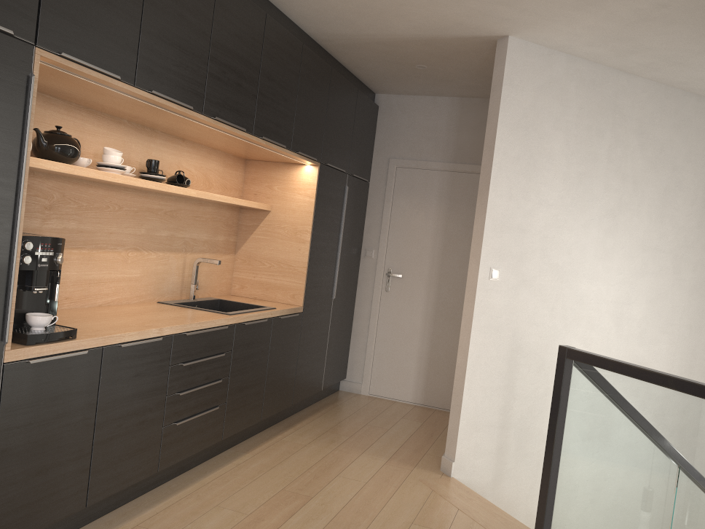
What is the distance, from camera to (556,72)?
159 inches

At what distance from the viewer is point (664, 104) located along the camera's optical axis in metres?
4.49

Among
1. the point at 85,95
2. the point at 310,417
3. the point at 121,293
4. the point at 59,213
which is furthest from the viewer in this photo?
the point at 310,417

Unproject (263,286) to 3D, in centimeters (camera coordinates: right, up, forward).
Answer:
(-66, -16, 479)

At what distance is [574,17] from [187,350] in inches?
106

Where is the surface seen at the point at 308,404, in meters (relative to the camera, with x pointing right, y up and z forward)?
(-0.35, -1.12, 5.19)

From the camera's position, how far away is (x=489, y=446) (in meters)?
4.07

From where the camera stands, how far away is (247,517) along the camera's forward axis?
308 centimetres

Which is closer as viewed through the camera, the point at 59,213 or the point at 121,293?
the point at 59,213

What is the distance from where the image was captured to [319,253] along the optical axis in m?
4.87

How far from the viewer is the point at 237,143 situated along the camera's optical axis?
3.94 meters

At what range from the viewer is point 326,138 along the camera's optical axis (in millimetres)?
4720

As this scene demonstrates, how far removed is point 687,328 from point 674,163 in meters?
1.23

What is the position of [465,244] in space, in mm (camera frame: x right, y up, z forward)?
(970, 172, 5534)

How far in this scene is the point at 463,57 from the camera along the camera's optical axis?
14.4 ft

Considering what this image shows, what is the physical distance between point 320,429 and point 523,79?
2.72m

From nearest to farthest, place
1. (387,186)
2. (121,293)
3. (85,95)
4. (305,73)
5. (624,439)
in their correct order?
(624,439), (85,95), (121,293), (305,73), (387,186)

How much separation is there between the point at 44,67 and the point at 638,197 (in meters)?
3.74

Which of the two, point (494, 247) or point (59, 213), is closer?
point (59, 213)

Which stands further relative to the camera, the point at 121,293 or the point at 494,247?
the point at 494,247

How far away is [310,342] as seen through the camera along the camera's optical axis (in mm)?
4934

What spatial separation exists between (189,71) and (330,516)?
2259 millimetres

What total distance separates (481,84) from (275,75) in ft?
6.32
